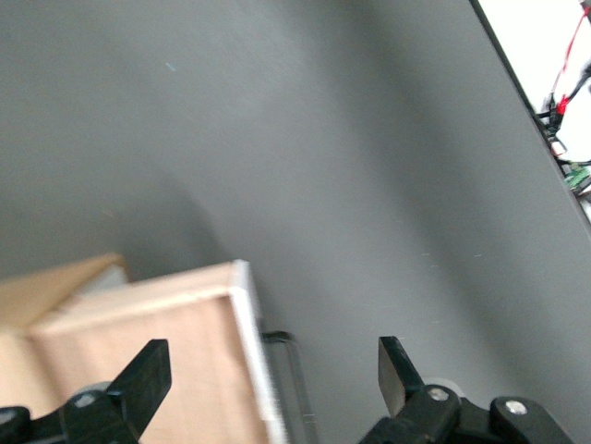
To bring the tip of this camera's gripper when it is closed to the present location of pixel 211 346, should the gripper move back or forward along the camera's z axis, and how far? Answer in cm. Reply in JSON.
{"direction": "forward", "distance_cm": 23.4}

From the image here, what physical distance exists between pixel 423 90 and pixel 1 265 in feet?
1.999

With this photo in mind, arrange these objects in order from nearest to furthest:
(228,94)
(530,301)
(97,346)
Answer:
(97,346)
(228,94)
(530,301)

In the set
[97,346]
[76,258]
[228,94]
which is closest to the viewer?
[97,346]

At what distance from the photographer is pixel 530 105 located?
47.3 cm

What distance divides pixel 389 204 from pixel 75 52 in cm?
43.8

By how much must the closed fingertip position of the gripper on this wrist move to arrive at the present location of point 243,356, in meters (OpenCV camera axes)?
(-0.051, 0.084, 0.235)

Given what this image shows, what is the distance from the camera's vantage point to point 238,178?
47.3cm

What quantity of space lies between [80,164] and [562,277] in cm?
69.6

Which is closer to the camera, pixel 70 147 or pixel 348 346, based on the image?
pixel 70 147

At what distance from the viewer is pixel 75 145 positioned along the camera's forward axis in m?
0.452

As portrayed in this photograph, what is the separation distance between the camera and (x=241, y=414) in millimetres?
419

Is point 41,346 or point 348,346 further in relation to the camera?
point 348,346

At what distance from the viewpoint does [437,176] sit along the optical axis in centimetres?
48.7

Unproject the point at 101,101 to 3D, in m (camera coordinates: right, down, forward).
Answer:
(-0.246, -0.155, 0.442)

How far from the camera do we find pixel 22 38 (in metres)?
0.422

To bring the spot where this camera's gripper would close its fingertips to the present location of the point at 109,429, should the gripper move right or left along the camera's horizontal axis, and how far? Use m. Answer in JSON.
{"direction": "left", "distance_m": 0.035}

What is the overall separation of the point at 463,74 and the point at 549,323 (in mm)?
395

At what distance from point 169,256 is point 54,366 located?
0.189 metres

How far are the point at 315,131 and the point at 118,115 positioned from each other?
249mm

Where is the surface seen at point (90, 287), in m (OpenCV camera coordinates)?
(-0.241, 0.071, 0.412)

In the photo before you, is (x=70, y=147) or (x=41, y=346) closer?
(x=41, y=346)

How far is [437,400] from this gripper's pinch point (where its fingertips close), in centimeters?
8.1

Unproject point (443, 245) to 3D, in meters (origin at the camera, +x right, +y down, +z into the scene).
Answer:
(0.207, 0.028, 0.509)

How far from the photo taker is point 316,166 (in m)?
0.475

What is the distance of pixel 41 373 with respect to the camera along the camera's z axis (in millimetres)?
313

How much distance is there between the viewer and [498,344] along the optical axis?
1.798ft
